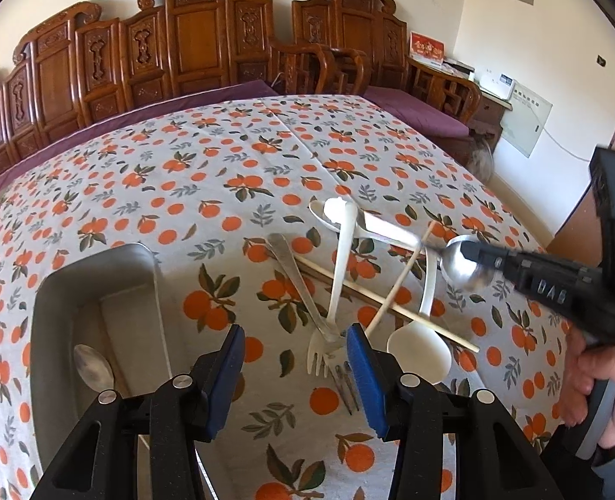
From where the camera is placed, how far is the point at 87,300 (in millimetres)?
177

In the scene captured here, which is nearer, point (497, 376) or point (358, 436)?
point (358, 436)

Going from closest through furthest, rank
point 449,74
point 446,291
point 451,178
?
point 446,291 → point 451,178 → point 449,74

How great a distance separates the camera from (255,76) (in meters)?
1.019

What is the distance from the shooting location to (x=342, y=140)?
16.73 inches

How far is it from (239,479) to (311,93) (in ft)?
3.092

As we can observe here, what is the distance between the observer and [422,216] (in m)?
0.310

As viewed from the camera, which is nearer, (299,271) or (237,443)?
(237,443)

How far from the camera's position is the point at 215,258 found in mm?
236

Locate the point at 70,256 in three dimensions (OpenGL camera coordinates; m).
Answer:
(-0.274, -0.002, -0.215)

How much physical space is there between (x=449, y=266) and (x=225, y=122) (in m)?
0.449

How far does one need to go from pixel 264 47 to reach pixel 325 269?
3.944ft

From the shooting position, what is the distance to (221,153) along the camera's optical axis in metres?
0.364

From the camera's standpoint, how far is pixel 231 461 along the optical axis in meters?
0.127

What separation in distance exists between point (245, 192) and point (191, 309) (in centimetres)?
15.8

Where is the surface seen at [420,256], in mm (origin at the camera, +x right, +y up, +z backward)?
(121, -6, -264)

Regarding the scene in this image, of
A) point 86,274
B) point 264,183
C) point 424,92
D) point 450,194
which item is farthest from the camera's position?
point 424,92

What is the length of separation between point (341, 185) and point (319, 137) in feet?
0.466

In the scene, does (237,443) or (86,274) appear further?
(86,274)

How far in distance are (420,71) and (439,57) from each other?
0.339 meters

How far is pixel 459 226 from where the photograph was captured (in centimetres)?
30.8

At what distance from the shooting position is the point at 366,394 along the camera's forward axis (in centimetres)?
7.8

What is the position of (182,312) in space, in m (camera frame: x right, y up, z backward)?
(-0.102, -0.051, -0.196)
